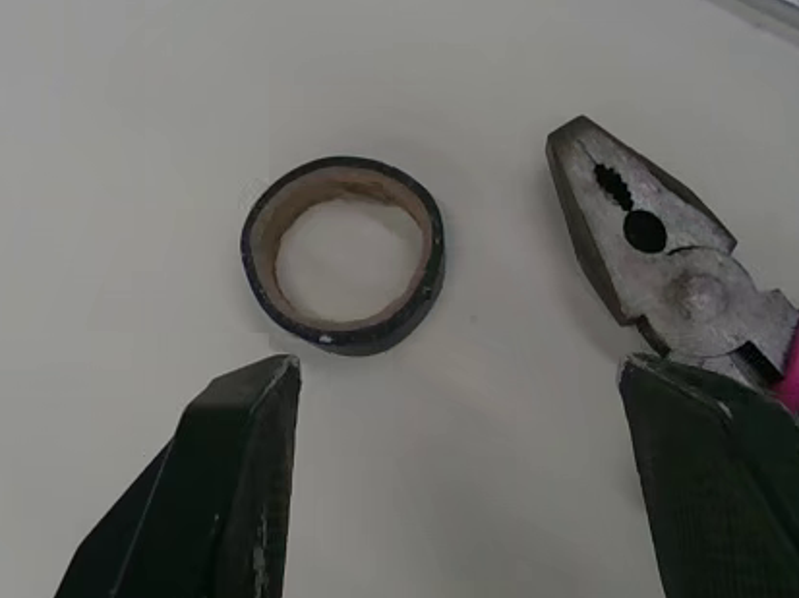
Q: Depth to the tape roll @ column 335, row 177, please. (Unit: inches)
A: approximately 6.5 in
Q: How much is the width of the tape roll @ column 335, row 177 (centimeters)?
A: approximately 4.4 cm
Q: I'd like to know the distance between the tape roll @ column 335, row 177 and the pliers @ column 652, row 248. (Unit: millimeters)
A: approximately 67 mm
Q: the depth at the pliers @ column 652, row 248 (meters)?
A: approximately 0.147 m
